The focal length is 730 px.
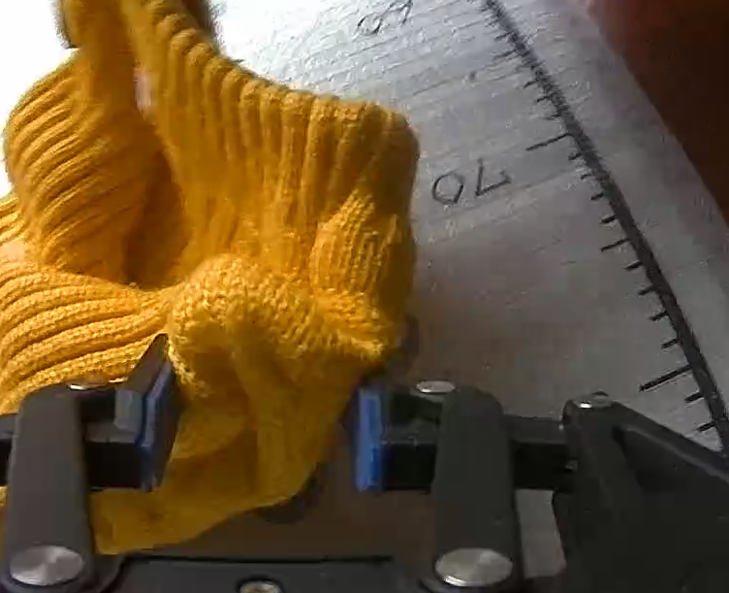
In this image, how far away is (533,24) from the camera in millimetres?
283

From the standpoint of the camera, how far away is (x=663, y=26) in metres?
0.272

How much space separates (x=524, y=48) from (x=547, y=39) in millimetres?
11

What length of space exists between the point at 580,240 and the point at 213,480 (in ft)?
0.491

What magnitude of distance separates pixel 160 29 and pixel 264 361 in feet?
0.300

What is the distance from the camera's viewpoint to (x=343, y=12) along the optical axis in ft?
1.019

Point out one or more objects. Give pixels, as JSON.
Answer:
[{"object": "mustard-yellow knitted sweater", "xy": [160, 182]}]

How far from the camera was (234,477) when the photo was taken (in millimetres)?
145

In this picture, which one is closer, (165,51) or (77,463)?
(77,463)

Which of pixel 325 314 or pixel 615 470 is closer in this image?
pixel 615 470

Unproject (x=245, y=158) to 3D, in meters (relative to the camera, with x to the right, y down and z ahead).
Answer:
(-0.025, -0.029, 0.150)

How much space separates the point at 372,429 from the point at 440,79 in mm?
206

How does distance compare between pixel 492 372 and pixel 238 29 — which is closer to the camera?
pixel 492 372

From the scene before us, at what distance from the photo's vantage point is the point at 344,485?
0.211 meters

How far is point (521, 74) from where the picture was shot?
27.3 cm

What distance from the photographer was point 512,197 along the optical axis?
25.0 centimetres

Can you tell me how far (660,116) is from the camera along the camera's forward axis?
25.2 cm

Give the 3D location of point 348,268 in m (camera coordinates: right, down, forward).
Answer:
(-0.003, -0.005, 0.135)
